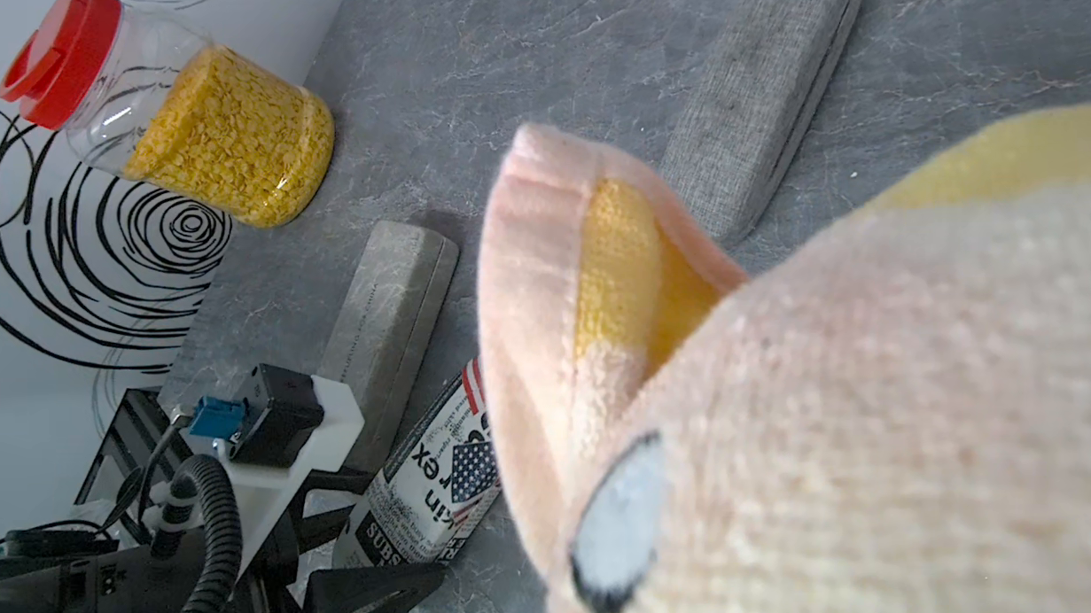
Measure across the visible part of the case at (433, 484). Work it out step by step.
Actual size ≈ 6.4 cm
Edge pixels: (394, 454), (480, 521)
Size in the image = sqrt((480 - 394)^2 + (521 - 454)^2) = 109 px
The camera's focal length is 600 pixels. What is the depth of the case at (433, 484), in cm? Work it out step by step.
Distance from the camera = focal length * actual size / size in the image = 600 * 6.4 / 109 = 35.2 cm
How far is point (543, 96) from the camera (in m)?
0.439
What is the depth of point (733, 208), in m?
0.296
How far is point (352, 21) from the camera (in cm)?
65.3
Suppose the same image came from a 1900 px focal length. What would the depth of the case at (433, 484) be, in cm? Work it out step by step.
Distance from the camera = focal length * actual size / size in the image = 1900 * 6.4 / 109 = 111.6 cm
